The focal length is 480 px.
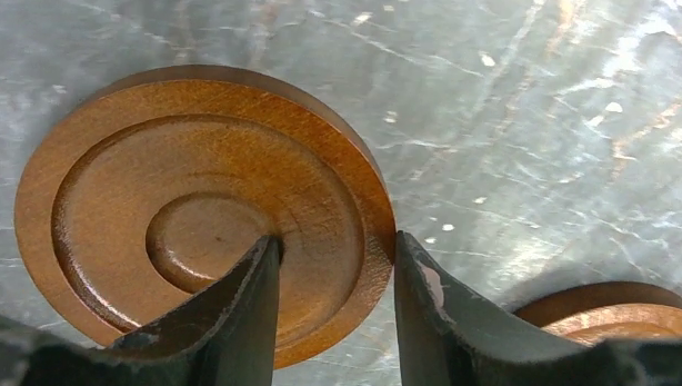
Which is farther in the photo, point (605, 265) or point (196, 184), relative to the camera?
point (605, 265)

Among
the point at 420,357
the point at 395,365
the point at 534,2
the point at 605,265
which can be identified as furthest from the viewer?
the point at 395,365

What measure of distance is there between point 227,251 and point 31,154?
6.1 cm

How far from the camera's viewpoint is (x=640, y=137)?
14.6 cm

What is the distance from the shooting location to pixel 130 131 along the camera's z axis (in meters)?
0.123

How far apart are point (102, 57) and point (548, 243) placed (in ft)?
0.488

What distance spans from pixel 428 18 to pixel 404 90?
2.0 centimetres

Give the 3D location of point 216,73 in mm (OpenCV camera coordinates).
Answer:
(-31, -30, 120)

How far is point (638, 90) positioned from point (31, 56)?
0.165m

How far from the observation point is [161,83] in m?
0.117

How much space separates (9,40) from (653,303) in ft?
0.708

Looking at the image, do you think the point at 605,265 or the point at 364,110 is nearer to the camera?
the point at 364,110

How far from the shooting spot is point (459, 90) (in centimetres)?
13.3

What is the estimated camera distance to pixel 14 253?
0.494 feet

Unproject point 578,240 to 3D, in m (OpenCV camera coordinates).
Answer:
(0.082, 0.017, 0.166)

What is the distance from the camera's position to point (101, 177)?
130 millimetres

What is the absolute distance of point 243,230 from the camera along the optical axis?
5.65 inches

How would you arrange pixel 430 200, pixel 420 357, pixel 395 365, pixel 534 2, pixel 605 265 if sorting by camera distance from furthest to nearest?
pixel 395 365, pixel 605 265, pixel 430 200, pixel 534 2, pixel 420 357

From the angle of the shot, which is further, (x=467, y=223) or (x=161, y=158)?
(x=467, y=223)

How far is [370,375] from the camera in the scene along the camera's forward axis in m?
0.197

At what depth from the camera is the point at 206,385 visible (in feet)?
0.203

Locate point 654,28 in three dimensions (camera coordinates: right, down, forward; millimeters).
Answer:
(85, -44, 128)

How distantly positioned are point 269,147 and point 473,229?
0.246 ft
